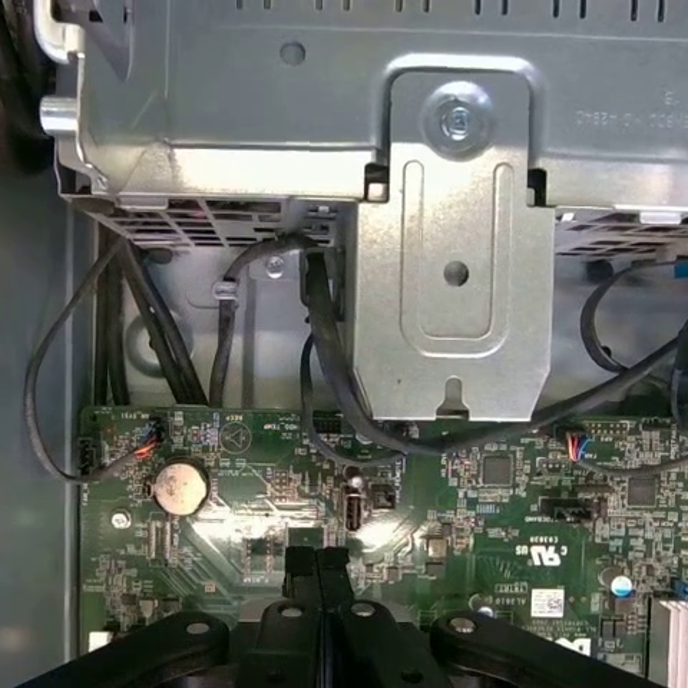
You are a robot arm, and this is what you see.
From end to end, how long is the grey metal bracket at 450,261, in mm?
That's around 79 millimeters.
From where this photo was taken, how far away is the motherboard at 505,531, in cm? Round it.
Maybe 22 centimeters.
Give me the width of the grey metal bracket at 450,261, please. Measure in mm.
Close to 49 millimeters.
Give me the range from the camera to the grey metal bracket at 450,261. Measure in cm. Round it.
The depth is 14 centimeters.
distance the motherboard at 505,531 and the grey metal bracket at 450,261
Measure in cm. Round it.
It comes to 13 centimeters.
